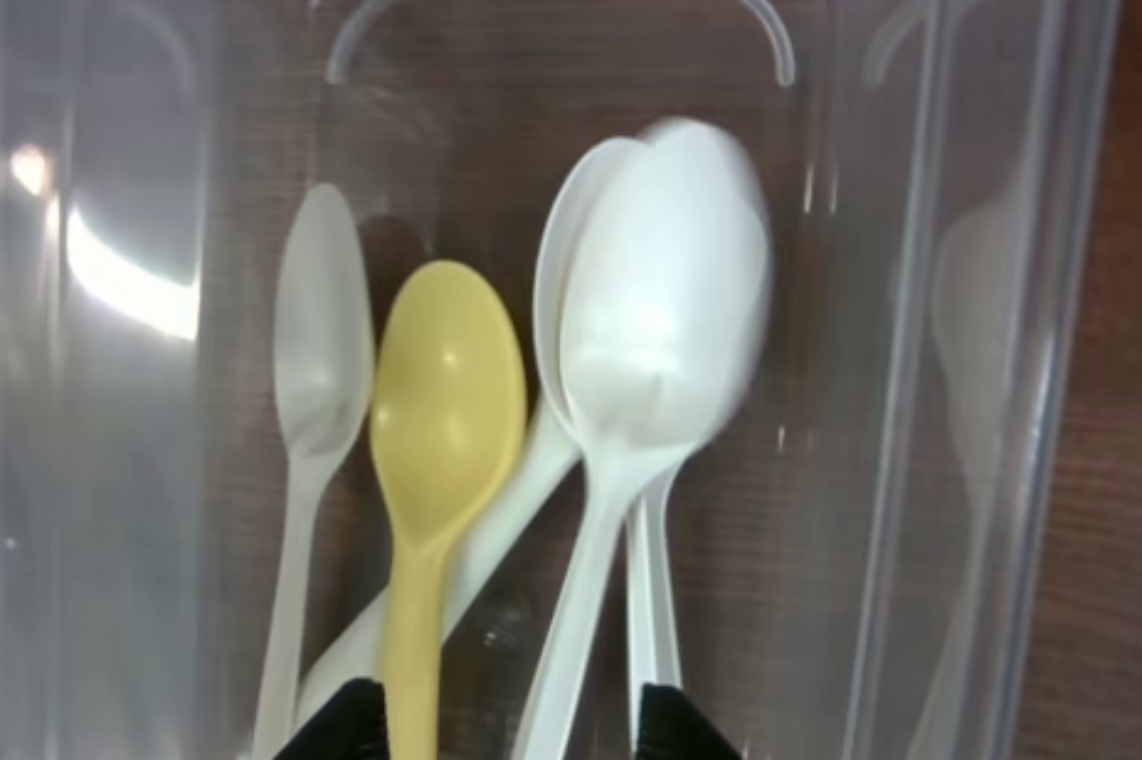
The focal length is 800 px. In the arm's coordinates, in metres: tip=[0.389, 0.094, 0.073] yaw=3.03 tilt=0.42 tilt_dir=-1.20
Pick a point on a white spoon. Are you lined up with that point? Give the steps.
White spoon: at (548, 462)
Going straight down, the gripper lands at: (581, 576)
Offset right in the picture ≈ -0.007 m
Offset up in the picture ≈ 0.023 m
Picture right, in the arm's axes = (cos(yaw), sin(yaw)) = (cos(3.03), sin(3.03)) = (-0.994, 0.111)
Picture up, in the arm's axes = (-sin(yaw), cos(yaw)) = (-0.111, -0.994)
Move = offset right × picture right + offset up × picture up = -0.007 × (-0.994, 0.111) + 0.023 × (-0.111, -0.994) = (0.004, -0.024) m
New position = tip + move = (0.389, 0.094) + (0.004, -0.024) = (0.393, 0.070) m
Length of the move = √(0.004² + (-0.024)²) = 0.024 m
Lined up (within 0.02 m)? 0.024 ≥ 0.02, so no
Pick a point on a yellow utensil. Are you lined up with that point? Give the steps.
Yellow utensil: at (450, 376)
Going straight down, the gripper lands at: (581, 576)
Offset right in the picture ≈ -0.026 m
Offset up in the picture ≈ 0.040 m
Picture right, in the arm's axes = (cos(yaw), sin(yaw)) = (cos(3.03), sin(3.03)) = (-0.994, 0.111)
Picture up, in the arm's axes = (-sin(yaw), cos(yaw)) = (-0.111, -0.994)
Move = offset right × picture right + offset up × picture up = -0.026 × (-0.994, 0.111) + 0.040 × (-0.111, -0.994) = (0.021, -0.043) m
New position = tip + move = (0.389, 0.094) + (0.021, -0.043) = (0.410, 0.051) m
Length of the move = √(0.021² + (-0.043)²) = 0.048 m
Lined up (within 0.02 m)? 0.048 ≥ 0.02, so no
